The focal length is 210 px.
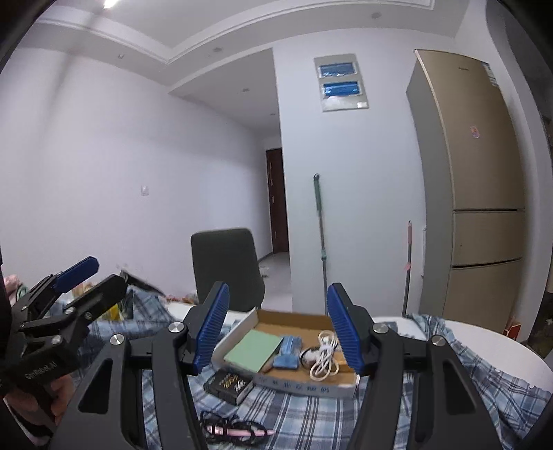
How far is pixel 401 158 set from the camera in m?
1.147

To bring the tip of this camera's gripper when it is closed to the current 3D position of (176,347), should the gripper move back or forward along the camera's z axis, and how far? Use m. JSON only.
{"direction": "back", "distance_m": 0.061}

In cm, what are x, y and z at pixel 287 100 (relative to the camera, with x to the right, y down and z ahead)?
(9.1, -97.0, 137.0)

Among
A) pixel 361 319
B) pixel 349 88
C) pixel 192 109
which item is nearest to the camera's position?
pixel 361 319

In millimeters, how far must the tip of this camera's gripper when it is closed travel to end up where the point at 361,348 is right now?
67

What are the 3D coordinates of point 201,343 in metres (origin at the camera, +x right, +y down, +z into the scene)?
(-0.031, 0.047, 0.076)

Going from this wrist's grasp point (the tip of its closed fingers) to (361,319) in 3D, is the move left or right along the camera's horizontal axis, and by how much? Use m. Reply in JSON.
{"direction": "right", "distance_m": 0.039}

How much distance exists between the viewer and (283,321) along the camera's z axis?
0.447 meters

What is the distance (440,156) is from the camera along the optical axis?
75.2 centimetres

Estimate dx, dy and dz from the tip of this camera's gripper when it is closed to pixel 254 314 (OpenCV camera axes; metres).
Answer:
(-0.049, 0.153, 0.329)

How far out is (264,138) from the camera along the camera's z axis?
419.7 cm

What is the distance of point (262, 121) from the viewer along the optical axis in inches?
131.40

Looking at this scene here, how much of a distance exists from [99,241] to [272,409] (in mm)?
1719

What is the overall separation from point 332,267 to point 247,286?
1.953ft

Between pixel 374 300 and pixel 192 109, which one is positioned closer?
pixel 374 300

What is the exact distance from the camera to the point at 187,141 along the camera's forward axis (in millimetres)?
2191

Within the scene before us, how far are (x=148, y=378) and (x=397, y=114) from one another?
1.698m

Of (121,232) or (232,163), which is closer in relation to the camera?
(121,232)

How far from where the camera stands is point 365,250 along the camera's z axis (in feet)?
4.329

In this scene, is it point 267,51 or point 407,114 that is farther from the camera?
point 267,51

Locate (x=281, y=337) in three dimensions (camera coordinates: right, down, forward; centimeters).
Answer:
(1.1, 19.9, 36.5)

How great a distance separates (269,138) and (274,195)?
1.234 meters

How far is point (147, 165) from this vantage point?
1.695m

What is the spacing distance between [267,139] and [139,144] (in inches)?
120.23

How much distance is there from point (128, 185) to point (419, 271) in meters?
2.387

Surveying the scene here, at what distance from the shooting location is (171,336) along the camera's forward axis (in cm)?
7.2

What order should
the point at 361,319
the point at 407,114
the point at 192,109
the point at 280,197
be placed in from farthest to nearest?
the point at 280,197
the point at 192,109
the point at 407,114
the point at 361,319
